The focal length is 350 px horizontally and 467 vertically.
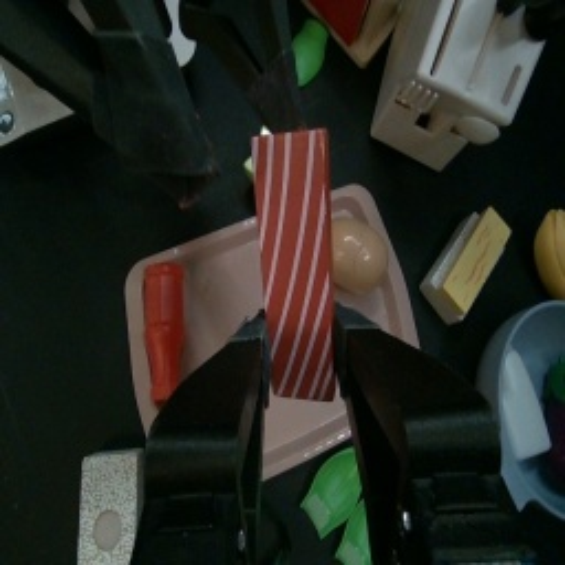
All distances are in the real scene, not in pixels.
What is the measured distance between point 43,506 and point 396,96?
1.240ft

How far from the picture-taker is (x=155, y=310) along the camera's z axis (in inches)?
10.86

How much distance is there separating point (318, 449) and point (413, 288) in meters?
0.150

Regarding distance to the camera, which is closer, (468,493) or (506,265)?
(468,493)

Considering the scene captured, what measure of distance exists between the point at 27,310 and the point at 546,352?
486 mm

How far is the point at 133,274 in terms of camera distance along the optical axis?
0.987ft

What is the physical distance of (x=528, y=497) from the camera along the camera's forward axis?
300 mm

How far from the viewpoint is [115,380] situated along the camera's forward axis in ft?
0.939

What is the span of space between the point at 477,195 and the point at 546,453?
0.665 feet

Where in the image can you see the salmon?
[294,261]

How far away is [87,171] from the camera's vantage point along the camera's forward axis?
1.057 ft

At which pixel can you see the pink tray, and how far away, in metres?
(221,283), 0.317 metres

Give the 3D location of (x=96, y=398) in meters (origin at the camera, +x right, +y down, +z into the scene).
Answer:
(-0.152, 0.070, 0.281)

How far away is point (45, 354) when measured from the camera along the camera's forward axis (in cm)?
28.3

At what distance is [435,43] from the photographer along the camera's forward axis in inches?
10.07

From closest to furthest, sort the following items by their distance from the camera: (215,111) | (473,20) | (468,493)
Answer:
(468,493)
(473,20)
(215,111)

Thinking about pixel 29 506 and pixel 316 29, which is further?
pixel 316 29

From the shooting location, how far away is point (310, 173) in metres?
0.114

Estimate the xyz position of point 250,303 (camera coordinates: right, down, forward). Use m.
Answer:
(-0.029, 0.014, 0.318)
